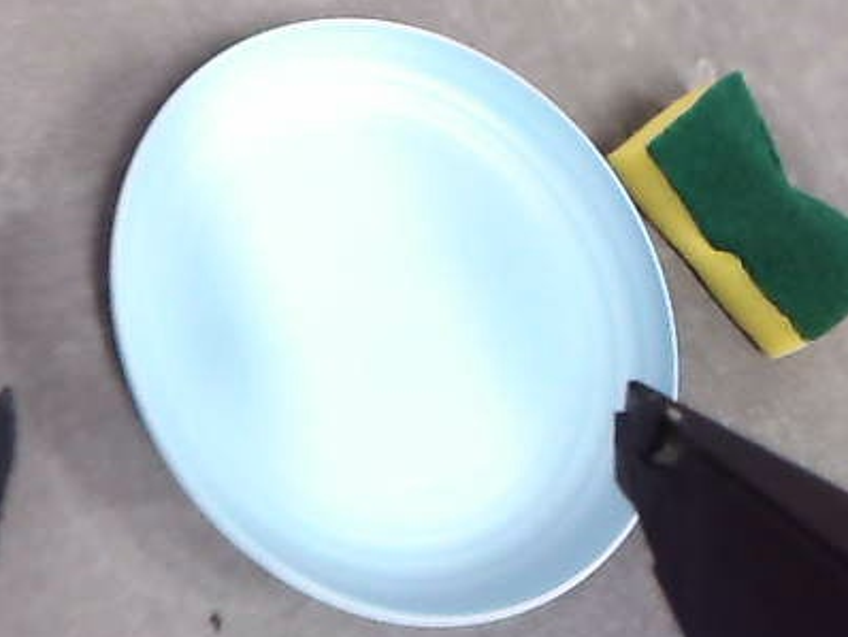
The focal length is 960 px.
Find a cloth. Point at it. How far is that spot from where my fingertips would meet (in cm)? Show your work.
Where the fingertips would meet: at (318, 418), depth: about 13.3 cm
Cloth: at (761, 224), depth: about 37.9 cm
Forward = object depth - fingertip depth = 37.9 - 13.3 = 24.6 cm
Right of the fingertips: about 17.2 cm
Down from the fingertips: about -2.6 cm
Distance = sqrt(forward^2 + right^2 + down^2) = sqrt(24.6^2 + 17.2^2 + (-2.6)^2) = 30.1 cm
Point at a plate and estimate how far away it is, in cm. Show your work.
Pixel: (388, 309)
Opposite edges: (221, 54), (564, 591)
Apparent span = sqrt((564 - 221)^2 + (591 - 54)^2) = 637 px
Real span: about 20.2 cm
Depth = focal length * real span / apparent span = 960 * 20.2 / 637 = 30.4 cm
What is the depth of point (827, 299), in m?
0.376
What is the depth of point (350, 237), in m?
0.333
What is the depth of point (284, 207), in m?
0.327
